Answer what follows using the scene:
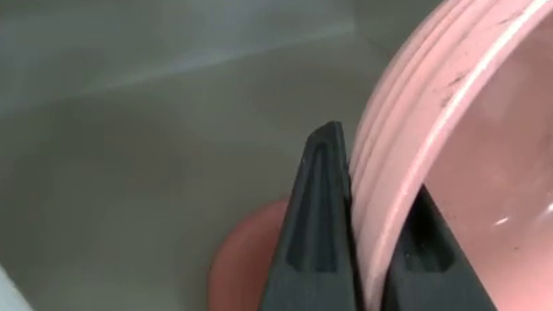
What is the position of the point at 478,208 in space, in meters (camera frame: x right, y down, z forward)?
(0.071, 0.019, 0.150)

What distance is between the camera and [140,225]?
37.9 cm

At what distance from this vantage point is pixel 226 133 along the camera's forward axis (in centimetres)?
47.5

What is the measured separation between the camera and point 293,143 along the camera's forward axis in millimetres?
453

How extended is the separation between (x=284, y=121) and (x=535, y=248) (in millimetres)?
350

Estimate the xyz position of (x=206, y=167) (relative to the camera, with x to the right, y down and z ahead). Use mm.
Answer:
(-64, 12, 432)

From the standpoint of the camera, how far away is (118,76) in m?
0.561

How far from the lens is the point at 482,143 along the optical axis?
0.143m

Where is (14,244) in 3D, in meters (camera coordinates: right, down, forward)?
(-0.203, 0.070, 0.371)

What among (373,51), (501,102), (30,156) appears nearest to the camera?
(501,102)

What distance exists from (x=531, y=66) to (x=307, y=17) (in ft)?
1.757

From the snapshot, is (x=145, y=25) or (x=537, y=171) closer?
(x=537, y=171)

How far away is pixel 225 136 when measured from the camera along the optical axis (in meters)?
0.471

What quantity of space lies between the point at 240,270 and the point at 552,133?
0.223 meters

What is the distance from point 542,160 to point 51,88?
1.695ft

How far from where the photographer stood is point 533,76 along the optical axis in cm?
13.7

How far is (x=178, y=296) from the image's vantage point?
1.059ft

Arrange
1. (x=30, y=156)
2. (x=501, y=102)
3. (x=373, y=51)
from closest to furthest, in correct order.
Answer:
(x=501, y=102)
(x=30, y=156)
(x=373, y=51)

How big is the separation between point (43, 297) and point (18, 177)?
145 millimetres

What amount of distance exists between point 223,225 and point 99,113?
8.85 inches

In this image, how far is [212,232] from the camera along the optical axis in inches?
14.50

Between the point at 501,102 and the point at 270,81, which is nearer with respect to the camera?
the point at 501,102

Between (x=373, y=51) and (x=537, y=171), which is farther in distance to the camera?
(x=373, y=51)
